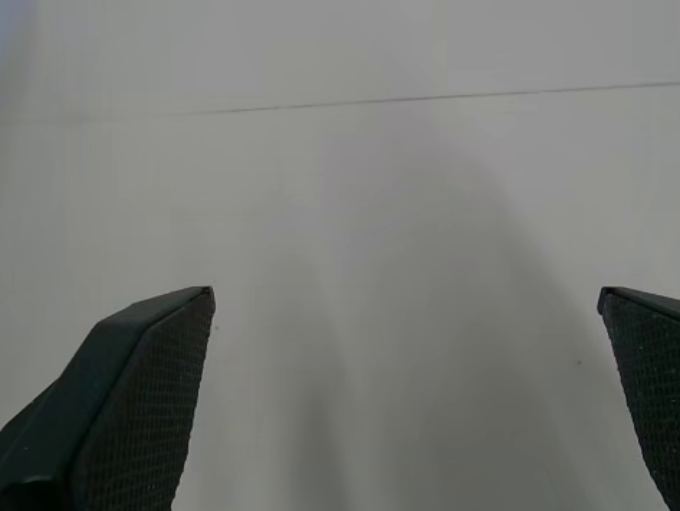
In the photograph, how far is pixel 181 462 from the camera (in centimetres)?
8.6

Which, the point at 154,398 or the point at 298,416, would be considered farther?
the point at 298,416

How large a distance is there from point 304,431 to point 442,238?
0.09 meters

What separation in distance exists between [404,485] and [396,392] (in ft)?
0.09

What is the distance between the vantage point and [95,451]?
60mm

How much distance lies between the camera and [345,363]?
0.19 metres

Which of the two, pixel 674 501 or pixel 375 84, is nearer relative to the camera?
pixel 674 501

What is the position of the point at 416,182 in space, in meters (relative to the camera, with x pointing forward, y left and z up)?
(0.239, -0.032, 0.031)

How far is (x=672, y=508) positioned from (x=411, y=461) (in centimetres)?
9.3

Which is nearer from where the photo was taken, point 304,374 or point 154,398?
point 154,398

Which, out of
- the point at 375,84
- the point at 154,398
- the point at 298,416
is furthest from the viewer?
the point at 375,84

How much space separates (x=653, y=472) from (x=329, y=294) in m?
0.13

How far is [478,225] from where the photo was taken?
220 millimetres

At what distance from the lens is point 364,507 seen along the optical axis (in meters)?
0.16

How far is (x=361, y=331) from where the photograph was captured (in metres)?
0.19

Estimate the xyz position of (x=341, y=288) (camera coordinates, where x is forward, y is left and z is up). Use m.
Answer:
(0.206, -0.001, -0.012)

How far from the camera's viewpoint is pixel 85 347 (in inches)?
2.84

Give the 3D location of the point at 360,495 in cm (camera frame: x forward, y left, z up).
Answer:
(15.9, -0.6, -6.8)

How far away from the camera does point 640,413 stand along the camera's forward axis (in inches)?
3.40

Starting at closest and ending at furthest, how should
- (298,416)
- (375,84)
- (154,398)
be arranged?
(154,398)
(298,416)
(375,84)

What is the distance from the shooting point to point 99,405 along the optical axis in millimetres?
62

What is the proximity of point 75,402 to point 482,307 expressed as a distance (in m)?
0.15
